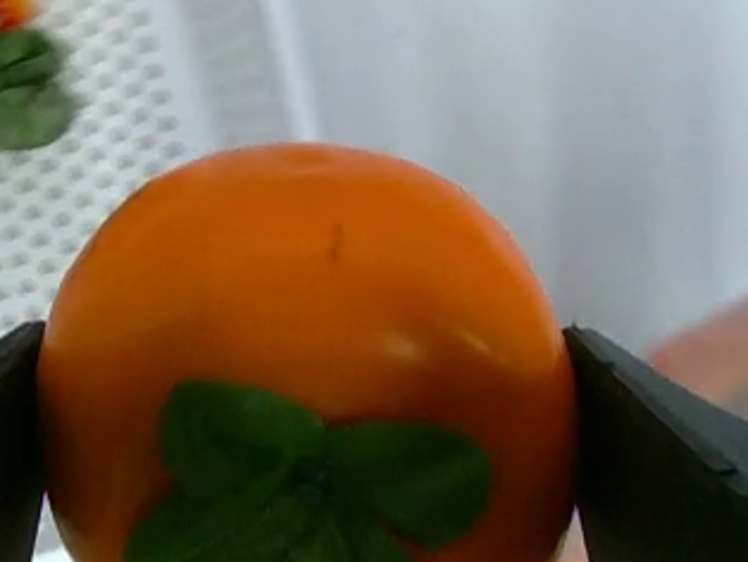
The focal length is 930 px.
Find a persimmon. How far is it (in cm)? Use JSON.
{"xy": [308, 382], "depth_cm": 10.7}
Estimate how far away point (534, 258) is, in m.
0.466
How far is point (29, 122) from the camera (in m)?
0.390
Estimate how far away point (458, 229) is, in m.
0.119
